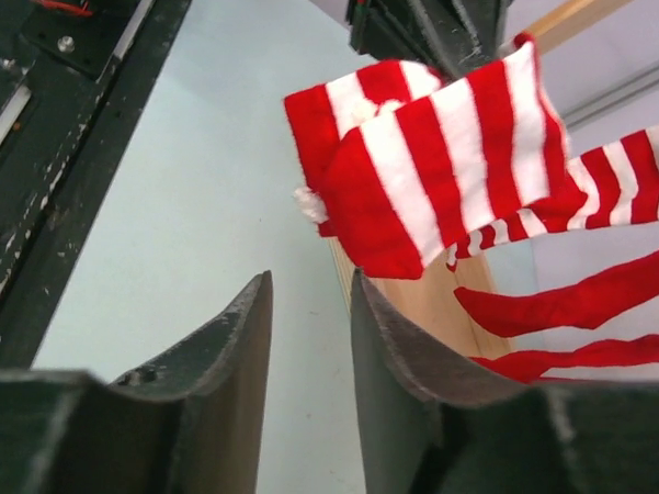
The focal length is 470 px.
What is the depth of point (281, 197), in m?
0.541
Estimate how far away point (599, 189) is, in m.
0.381
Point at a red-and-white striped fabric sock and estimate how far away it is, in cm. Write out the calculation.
Location: (455, 158)
Endpoints: (333, 232), (551, 106)
Size in pixels = √((551 − 333)² + (232 − 106)²) = 252 px
Real size ≈ 10.2 cm
Depth = focal length × real size / size in pixels = 470 × 10.2 / 252 = 19.0 cm
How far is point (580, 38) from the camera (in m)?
0.781
